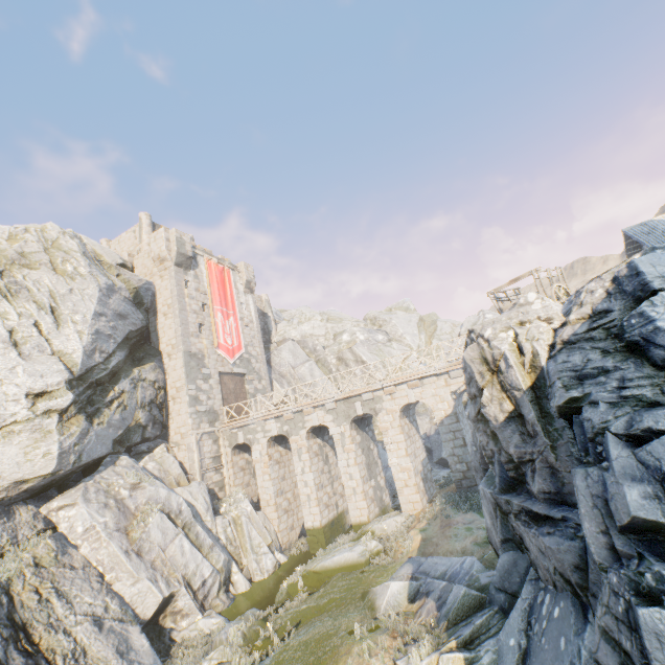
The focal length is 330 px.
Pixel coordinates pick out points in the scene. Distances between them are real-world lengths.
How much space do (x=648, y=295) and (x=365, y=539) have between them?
43.9 feet

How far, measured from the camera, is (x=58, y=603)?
1131cm

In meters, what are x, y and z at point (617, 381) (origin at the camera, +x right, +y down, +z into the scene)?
(4.79, 0.82, 5.62)

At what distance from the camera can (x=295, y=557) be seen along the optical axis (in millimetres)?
19154

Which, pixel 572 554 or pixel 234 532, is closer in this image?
pixel 572 554

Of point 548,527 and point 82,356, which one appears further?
point 82,356

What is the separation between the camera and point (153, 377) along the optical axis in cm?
2147

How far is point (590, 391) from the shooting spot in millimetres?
5870

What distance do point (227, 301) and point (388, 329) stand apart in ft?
67.5

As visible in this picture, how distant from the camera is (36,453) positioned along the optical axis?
13.5 m

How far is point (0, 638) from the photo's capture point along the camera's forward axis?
31.0 ft

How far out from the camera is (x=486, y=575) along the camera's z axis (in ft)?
32.2

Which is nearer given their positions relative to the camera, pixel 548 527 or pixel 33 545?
pixel 548 527

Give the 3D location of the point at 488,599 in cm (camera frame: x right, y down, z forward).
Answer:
(411, 704, 880)

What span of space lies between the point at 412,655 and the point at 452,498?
8727mm

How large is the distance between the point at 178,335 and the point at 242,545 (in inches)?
536

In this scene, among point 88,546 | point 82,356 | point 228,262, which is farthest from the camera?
point 228,262

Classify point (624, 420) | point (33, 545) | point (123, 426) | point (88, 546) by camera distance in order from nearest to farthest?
point (624, 420) → point (33, 545) → point (88, 546) → point (123, 426)

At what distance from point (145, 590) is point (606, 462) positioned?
53.6 ft

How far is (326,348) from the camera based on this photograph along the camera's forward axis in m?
39.4

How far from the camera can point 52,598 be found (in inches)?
447

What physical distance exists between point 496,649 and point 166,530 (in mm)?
13738

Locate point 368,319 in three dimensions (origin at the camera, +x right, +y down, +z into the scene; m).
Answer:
(4.77, -1.70, 44.33)
